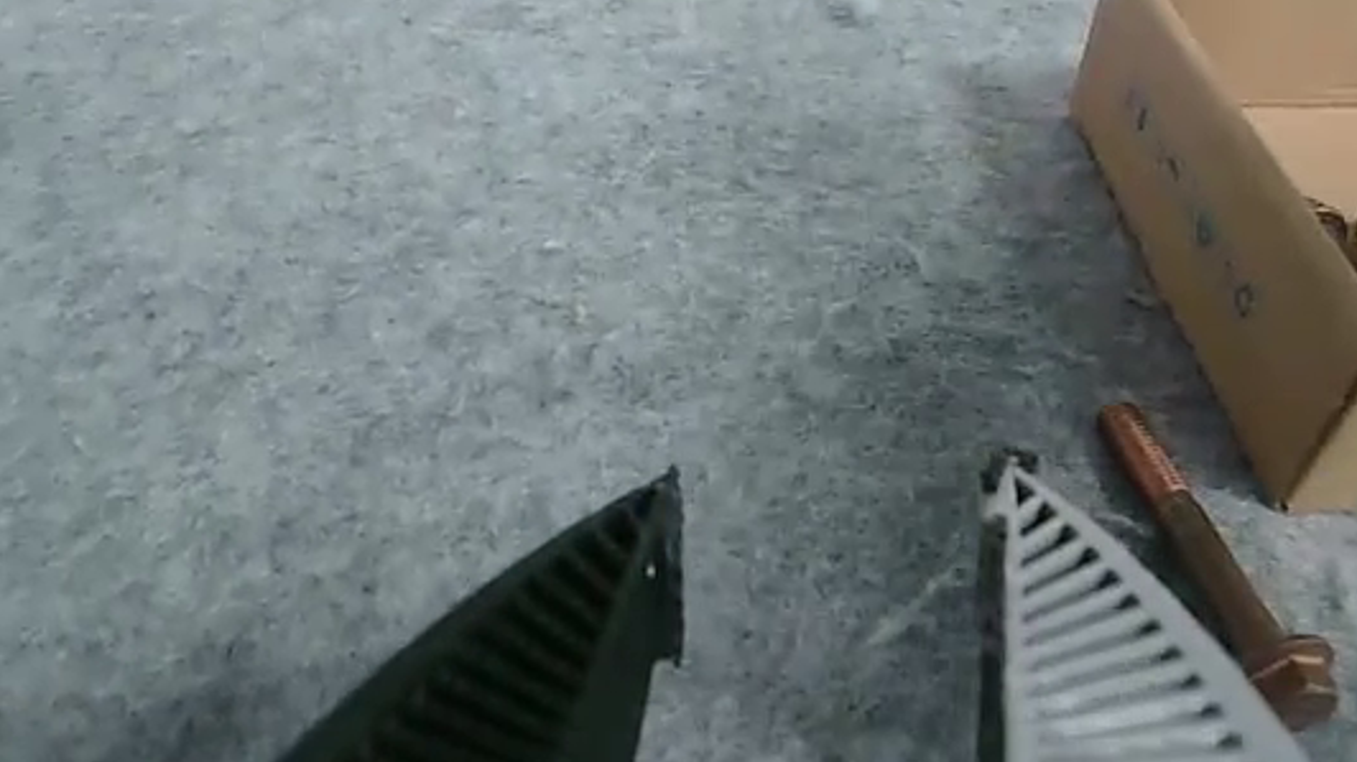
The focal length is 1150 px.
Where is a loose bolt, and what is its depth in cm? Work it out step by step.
Location: (1212, 554)
Endpoints: (1099, 417), (1330, 713)
Apparent size = sqrt((1330 - 1099)^2 + (713 - 417)^2) = 375 px
Physical size ≈ 7.5 cm
Depth = focal length * physical size / apparent size = 1150 * 7.5 / 375 = 23.0 cm
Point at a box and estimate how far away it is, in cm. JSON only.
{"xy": [1212, 248], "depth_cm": 27.0}
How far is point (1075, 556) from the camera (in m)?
0.112
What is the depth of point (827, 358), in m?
0.273
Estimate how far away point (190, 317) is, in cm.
27.7
